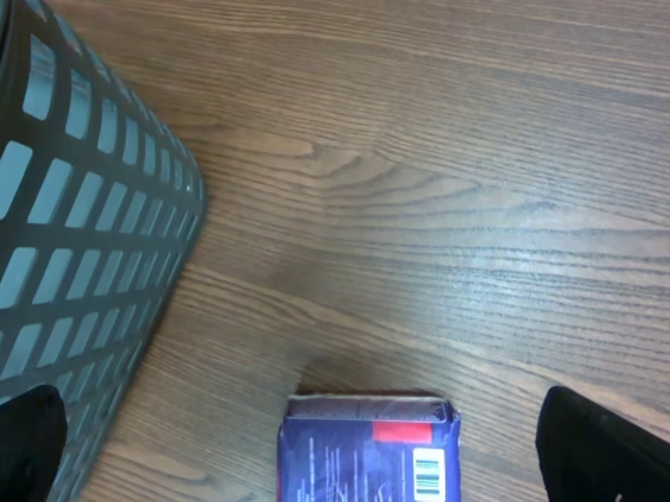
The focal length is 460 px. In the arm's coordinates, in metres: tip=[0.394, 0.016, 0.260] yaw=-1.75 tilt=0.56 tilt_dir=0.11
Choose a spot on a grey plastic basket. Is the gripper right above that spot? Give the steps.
Grey plastic basket: pixel (27, 201)
Spot straight below the gripper: (350, 320)
Error right in the picture ≈ -0.106 m
Error up in the picture ≈ 0.056 m
Picture right, in the arm's axes = (cos(yaw), sin(yaw)) = (cos(-1.75), sin(-1.75)) = (-0.178, -0.984)
Picture up, in the arm's axes = (-sin(yaw), cos(yaw)) = (0.984, -0.178)
Move = error right · picture right + error up · picture up = -0.106 · (-0.178, -0.984) + 0.056 · (0.984, -0.178) = (0.074, 0.094) m
Goal = tip + move = (0.394, 0.016) + (0.074, 0.094) = (0.468, 0.110) m
Distance to move = √(0.074² + 0.094²) = 0.120 m
Lined up (within 0.02 m)? 0.120 ≥ 0.02, so no
